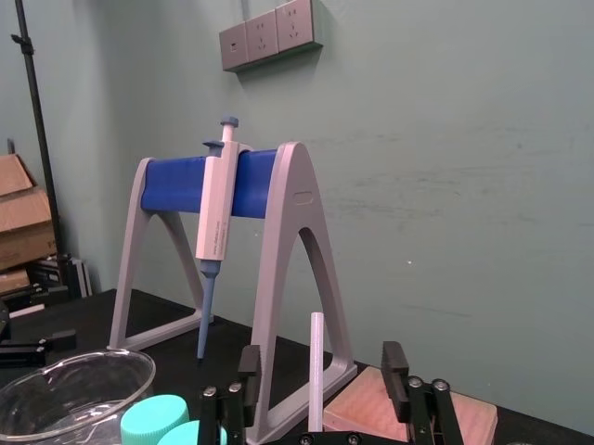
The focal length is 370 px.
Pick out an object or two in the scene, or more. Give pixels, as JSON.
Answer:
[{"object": "stirring rod", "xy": [316, 371]}]

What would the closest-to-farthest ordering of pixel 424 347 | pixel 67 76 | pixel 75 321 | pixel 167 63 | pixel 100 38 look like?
pixel 75 321 < pixel 424 347 < pixel 167 63 < pixel 100 38 < pixel 67 76

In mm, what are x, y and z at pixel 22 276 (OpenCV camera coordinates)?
(-1122, 196, 1462)

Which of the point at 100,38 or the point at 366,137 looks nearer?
the point at 366,137

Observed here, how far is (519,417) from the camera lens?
34.5 cm

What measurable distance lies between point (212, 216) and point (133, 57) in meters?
1.017

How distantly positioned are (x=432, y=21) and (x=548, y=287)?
46.3 cm

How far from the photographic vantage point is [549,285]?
55.7 cm

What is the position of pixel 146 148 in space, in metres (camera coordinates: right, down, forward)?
(-0.492, -0.254, 1.159)

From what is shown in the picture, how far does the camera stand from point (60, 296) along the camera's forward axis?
1.283ft

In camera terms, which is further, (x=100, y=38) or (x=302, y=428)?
(x=100, y=38)

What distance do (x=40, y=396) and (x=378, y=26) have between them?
0.699m

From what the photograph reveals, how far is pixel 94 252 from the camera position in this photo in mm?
1534

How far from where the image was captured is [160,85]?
41.74 inches

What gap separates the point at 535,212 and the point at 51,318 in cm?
83.6

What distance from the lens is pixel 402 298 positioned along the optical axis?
0.711 meters

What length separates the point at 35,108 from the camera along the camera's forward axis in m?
0.960

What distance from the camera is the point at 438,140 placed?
2.038 ft
